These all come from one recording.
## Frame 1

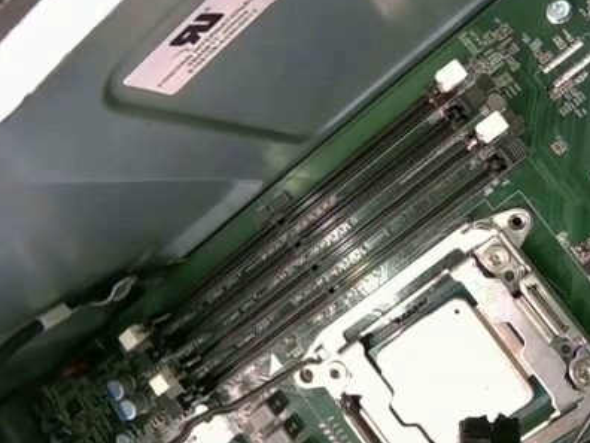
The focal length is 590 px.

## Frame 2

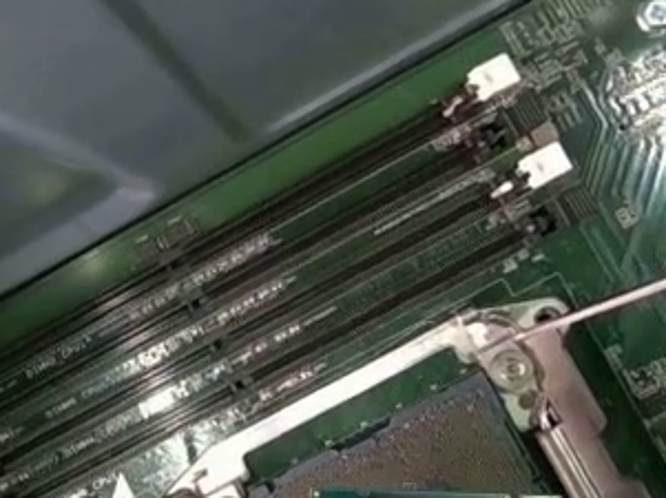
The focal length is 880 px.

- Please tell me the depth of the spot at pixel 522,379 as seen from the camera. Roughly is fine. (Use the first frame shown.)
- 183 mm
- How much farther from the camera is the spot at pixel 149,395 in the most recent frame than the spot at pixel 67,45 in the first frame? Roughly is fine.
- 132 mm
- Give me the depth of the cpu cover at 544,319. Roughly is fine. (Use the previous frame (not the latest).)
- 181 mm
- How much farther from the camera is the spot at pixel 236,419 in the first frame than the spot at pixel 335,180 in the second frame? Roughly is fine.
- 31 mm
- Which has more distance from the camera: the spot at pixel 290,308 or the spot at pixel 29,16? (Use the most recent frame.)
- the spot at pixel 290,308
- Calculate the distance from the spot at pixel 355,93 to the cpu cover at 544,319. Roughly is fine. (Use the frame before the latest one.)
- 94 mm
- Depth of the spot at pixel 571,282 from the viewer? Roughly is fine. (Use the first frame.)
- 184 mm
